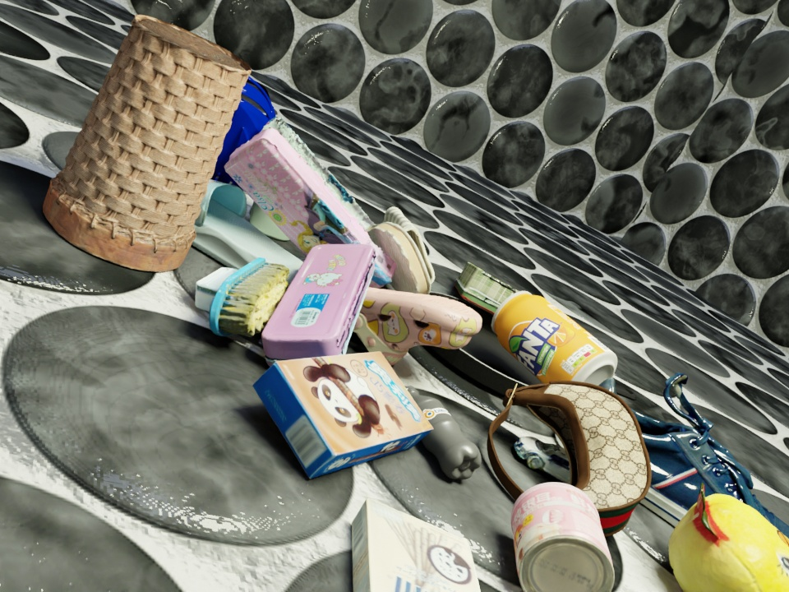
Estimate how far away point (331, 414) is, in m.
0.60
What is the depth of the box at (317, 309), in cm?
74.8
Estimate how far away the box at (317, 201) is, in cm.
89.1
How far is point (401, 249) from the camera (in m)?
0.97
